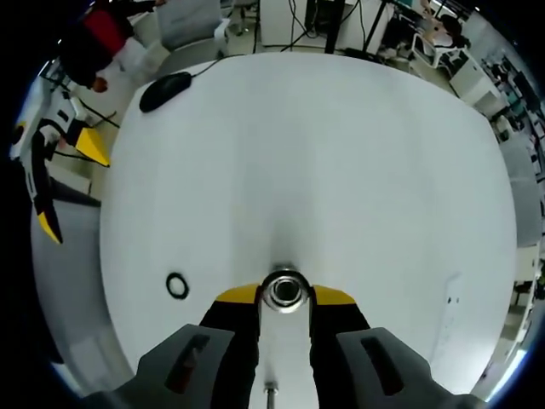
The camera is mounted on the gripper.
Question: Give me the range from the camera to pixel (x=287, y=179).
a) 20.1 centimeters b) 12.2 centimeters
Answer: a) 20.1 centimeters

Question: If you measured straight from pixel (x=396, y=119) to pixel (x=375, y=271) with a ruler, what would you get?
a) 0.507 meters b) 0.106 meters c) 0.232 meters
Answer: c) 0.232 meters

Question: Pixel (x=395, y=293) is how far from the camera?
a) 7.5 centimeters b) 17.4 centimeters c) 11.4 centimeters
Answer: b) 17.4 centimeters

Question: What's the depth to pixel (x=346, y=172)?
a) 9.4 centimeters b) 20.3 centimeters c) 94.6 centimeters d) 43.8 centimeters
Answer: b) 20.3 centimeters

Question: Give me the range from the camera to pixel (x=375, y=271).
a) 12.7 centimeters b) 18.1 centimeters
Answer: b) 18.1 centimeters

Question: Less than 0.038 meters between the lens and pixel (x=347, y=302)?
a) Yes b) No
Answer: b) No

